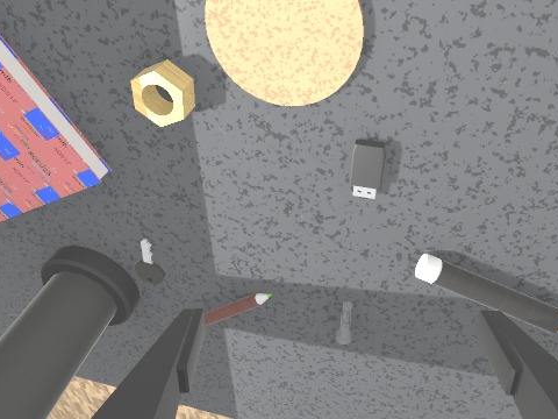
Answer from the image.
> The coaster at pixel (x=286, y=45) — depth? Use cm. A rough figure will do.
26
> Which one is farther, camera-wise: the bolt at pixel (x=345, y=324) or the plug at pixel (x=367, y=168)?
bolt
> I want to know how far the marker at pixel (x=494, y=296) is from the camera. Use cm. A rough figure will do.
31
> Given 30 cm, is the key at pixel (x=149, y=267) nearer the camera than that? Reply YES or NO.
NO
